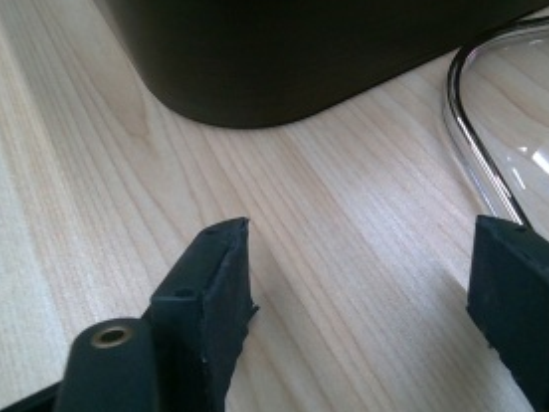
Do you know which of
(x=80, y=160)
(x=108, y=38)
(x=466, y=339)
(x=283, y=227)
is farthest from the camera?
(x=108, y=38)

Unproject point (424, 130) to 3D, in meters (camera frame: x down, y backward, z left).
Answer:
(-0.024, -0.132, -0.047)

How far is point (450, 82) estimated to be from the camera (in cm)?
13.2

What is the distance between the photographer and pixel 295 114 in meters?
0.135

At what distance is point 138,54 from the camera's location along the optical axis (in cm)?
13.5

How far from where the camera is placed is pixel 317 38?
4.57 inches

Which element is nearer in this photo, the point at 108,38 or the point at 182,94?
the point at 182,94

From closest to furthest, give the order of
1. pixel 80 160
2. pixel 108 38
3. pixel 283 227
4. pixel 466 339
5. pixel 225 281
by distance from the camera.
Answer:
pixel 225 281
pixel 466 339
pixel 283 227
pixel 80 160
pixel 108 38

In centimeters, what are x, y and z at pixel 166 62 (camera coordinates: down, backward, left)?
(-4.0, -12.5, 3.0)

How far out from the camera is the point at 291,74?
12.3 centimetres

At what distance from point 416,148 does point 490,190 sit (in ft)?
0.082

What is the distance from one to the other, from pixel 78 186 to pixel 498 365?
0.404 ft

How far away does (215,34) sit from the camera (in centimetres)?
11.0

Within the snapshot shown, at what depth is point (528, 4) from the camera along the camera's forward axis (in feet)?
0.495

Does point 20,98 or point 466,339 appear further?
point 20,98

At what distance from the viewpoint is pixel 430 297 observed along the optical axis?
10.3 centimetres

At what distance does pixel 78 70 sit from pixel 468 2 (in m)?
0.136

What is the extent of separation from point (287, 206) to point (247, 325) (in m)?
0.038

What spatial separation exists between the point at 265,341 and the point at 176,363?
0.132 feet

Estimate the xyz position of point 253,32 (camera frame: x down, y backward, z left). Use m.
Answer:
(-0.043, -0.110, 0.005)

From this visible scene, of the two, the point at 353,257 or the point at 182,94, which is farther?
the point at 182,94

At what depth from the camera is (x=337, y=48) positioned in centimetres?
12.2

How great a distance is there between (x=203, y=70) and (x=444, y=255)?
0.267 ft
